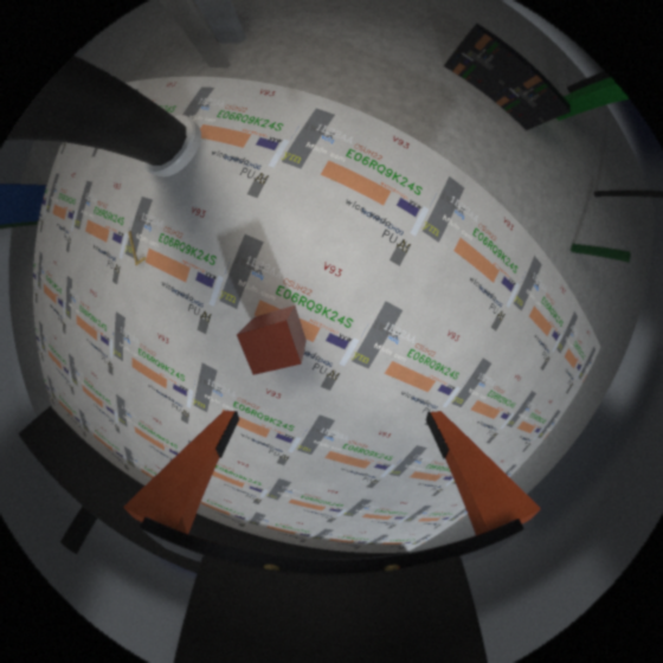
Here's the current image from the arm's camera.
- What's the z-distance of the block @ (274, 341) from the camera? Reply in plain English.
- From where the picture was taken, the block @ (274, 341) is about 219 mm away.
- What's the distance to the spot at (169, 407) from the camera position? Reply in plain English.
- As far as I can tell, the spot at (169, 407) is 325 mm from the camera.
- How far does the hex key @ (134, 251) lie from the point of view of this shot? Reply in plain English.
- The hex key @ (134, 251) lies at roughly 237 mm from the camera.
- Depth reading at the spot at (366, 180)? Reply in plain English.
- The camera sees the spot at (366, 180) at a depth of 229 mm.
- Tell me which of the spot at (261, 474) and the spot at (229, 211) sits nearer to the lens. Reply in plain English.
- Measured from the camera, the closer of the spot at (261, 474) and the spot at (229, 211) is the spot at (229, 211).
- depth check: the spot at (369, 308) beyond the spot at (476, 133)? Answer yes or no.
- No.
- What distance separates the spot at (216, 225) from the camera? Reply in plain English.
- The camera is separated from the spot at (216, 225) by 240 mm.
